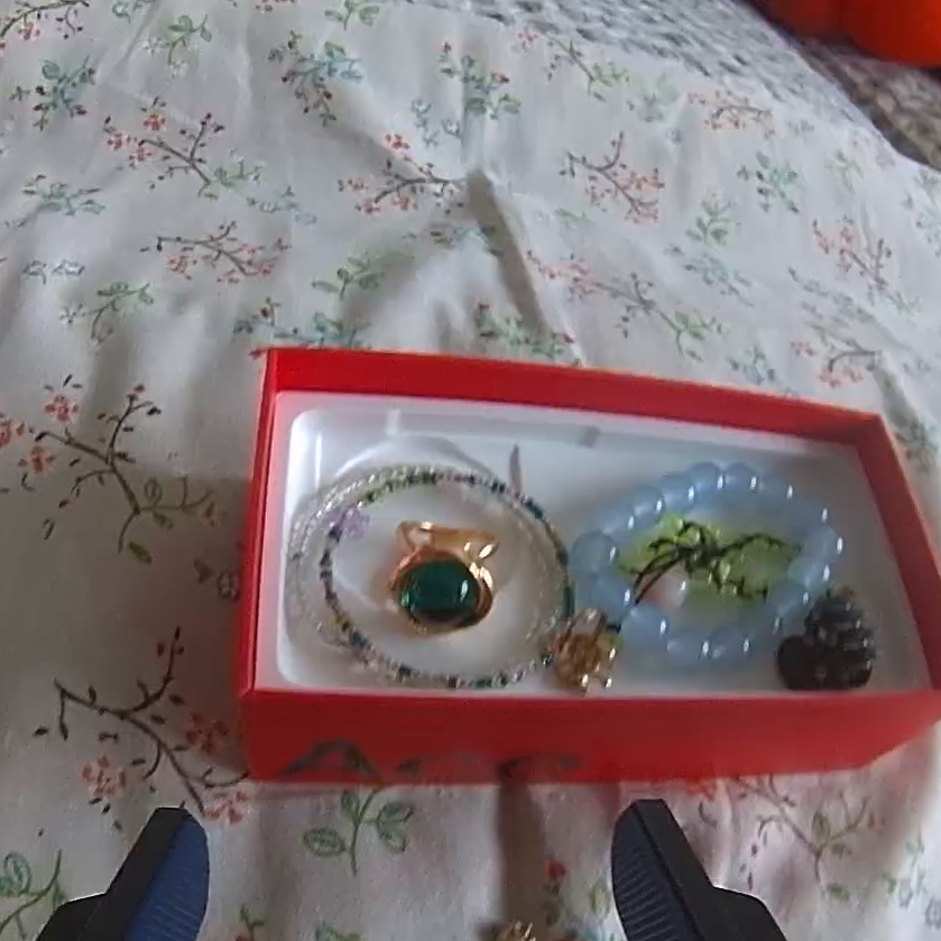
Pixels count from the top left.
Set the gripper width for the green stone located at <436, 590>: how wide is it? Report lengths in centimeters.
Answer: 2.0 centimeters
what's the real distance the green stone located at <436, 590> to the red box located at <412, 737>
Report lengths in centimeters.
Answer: 3.2 centimeters
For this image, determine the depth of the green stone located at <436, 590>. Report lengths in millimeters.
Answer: 180 millimeters
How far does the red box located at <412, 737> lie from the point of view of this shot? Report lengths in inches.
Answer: 6.8 inches
